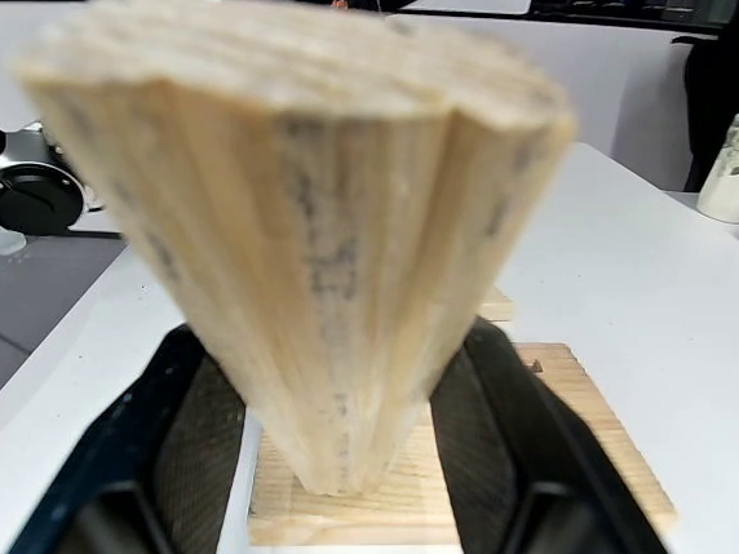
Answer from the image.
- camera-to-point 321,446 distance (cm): 8.7
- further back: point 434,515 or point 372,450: point 434,515
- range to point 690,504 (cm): 24.7
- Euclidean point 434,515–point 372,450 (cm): 14.6
